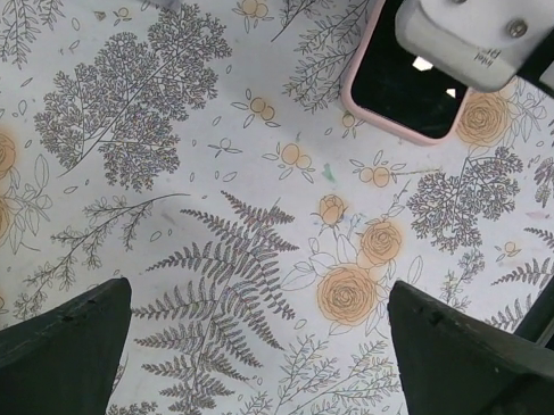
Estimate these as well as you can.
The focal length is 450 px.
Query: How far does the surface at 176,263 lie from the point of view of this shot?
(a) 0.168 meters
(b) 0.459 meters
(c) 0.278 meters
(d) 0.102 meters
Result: c
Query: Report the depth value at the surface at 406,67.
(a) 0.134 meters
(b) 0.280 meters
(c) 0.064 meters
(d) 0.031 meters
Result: b
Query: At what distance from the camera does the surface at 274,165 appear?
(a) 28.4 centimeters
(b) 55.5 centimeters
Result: a
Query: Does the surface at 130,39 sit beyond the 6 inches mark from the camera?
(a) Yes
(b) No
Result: a
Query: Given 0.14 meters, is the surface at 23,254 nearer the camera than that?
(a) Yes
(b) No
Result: b
